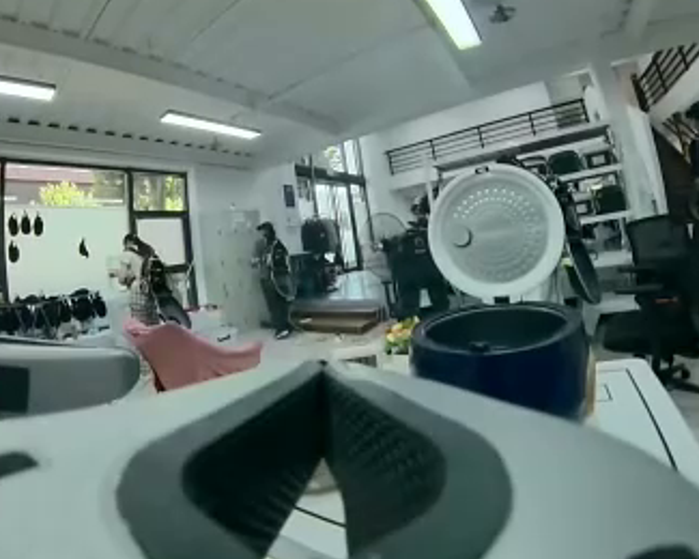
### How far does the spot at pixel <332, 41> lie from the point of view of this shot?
2.304 m.

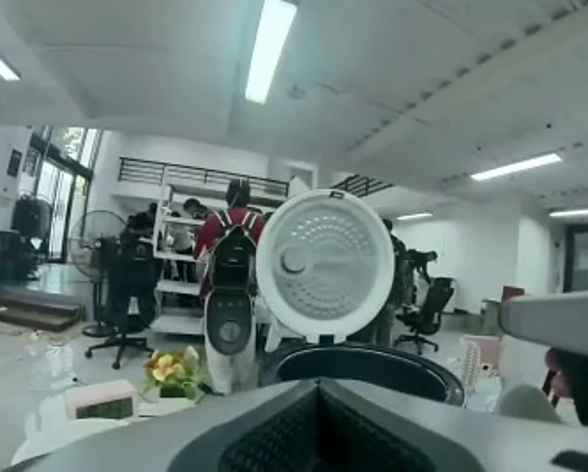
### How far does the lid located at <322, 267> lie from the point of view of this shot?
0.476 m.

